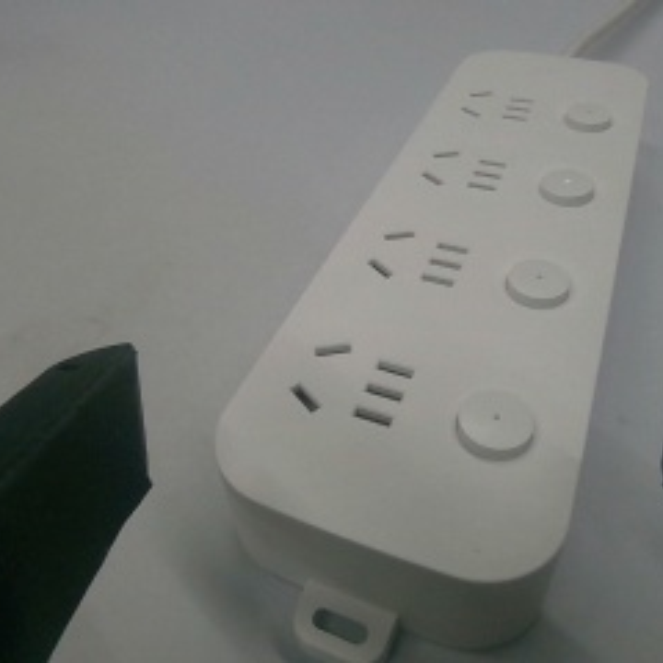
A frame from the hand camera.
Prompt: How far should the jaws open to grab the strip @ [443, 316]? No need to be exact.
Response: 7 cm.

